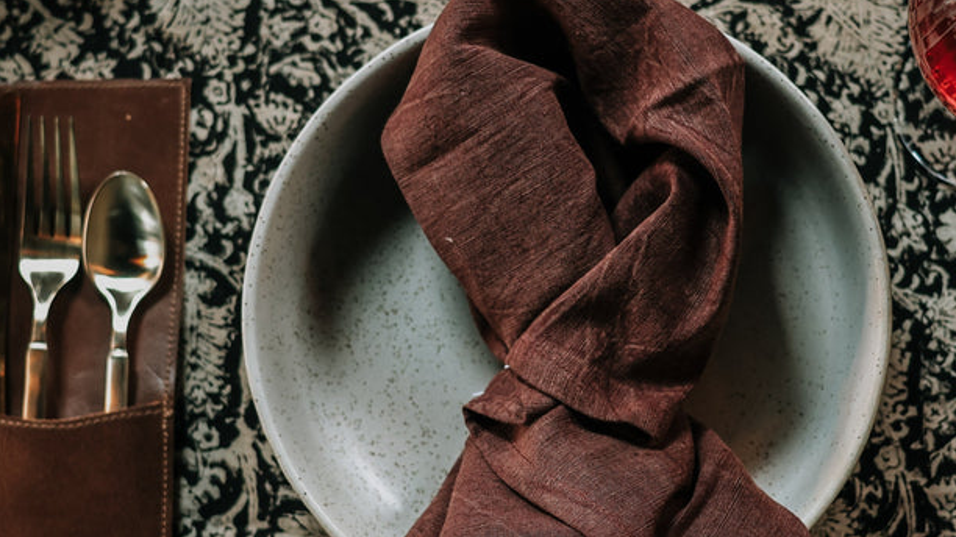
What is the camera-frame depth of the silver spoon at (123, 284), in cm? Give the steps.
Edges: (123, 171), (123, 408)
Actual size parallel to the image plane ≈ 11.9 cm
Size in pixels = 408 − 171 = 237 px
Focal length ≈ 990 px
Distance from the camera = focal length × actual size ÷ size in pixels = 990 × 11.9 ÷ 237 = 49.7 cm
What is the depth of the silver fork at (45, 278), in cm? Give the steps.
Edges: (45, 117), (43, 418)
Actual size parallel to the image plane ≈ 14.9 cm
Size in pixels = √((45 − 43)² + (418 − 117)²) = 301 px
Distance from the camera = focal length × actual size ÷ size in pixels = 990 × 14.9 ÷ 301 = 49.0 cm
